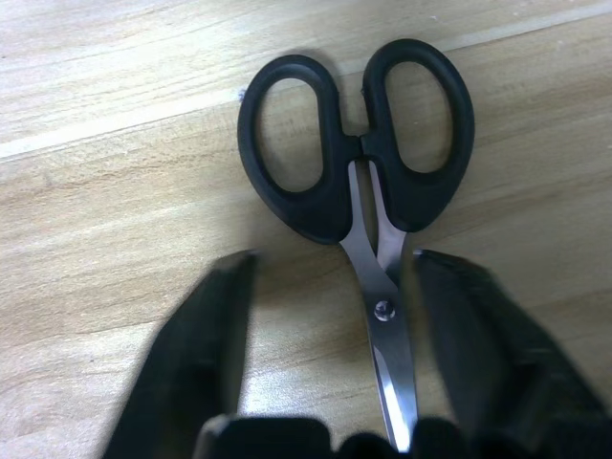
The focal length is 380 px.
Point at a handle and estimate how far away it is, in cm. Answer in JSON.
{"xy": [415, 196], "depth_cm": 10.6}
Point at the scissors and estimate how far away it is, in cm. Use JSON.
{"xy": [326, 214], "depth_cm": 10.7}
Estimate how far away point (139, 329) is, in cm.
11.5
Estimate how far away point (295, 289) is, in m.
0.11
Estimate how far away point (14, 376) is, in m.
0.11
